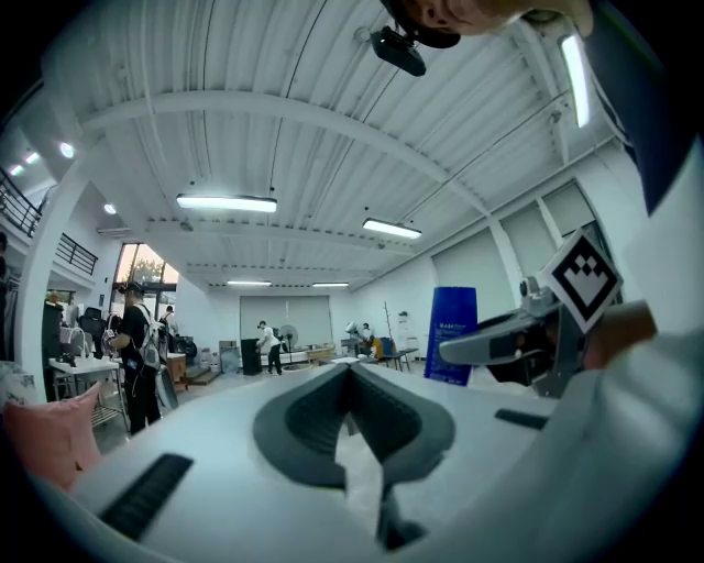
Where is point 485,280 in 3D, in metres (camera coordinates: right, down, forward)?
(2.730, -0.029, 2.792)

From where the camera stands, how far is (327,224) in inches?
110.64

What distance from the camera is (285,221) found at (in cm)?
254.1

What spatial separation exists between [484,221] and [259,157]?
153.50 inches

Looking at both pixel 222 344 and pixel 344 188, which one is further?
pixel 222 344

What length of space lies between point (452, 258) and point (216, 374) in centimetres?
682.7

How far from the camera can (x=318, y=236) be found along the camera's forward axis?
2919mm

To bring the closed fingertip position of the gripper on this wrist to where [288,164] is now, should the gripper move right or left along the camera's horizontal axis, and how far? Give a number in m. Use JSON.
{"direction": "left", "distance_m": 0.695}

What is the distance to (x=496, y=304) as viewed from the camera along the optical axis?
8.422ft

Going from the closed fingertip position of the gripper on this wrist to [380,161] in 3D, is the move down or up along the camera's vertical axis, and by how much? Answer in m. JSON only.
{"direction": "up", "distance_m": 1.485}

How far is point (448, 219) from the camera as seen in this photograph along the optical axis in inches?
116.69

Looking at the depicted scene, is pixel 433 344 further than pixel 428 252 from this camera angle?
No

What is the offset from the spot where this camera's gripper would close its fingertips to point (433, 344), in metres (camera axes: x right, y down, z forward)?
(0.091, 0.020, 0.067)

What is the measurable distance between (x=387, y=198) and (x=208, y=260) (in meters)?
4.13

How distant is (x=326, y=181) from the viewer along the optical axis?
6.264 ft

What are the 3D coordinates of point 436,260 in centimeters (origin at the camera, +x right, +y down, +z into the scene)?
(217.4, -56.4, 388.1)

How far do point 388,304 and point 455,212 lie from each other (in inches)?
129.33

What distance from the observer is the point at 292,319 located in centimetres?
534.1

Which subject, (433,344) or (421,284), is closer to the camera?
(433,344)

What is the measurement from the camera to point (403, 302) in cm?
467.7

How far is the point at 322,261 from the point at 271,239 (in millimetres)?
1855

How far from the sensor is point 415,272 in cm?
433.4

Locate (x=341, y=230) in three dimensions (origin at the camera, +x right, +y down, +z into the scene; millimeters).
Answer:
(-155, -976, 3015)

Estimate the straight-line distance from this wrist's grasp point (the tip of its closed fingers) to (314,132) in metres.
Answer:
1.95

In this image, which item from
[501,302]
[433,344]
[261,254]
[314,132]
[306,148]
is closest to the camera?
[433,344]

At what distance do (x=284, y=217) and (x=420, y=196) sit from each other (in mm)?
2171

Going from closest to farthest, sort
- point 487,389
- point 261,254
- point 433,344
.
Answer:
point 433,344 → point 487,389 → point 261,254
